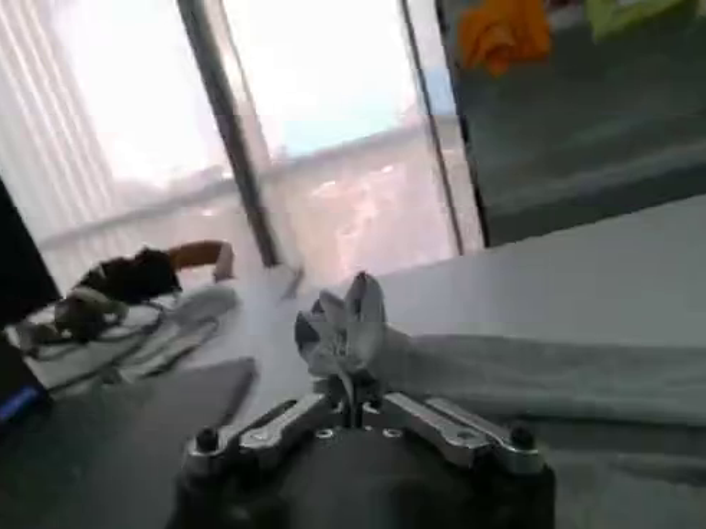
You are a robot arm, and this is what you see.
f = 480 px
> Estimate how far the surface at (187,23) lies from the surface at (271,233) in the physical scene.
0.8 m.
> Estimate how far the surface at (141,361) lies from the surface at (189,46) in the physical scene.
1.5 m.
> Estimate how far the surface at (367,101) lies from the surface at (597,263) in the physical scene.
1.3 m.
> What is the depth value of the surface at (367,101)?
1.7 m.
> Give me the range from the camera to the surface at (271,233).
1.8 m.
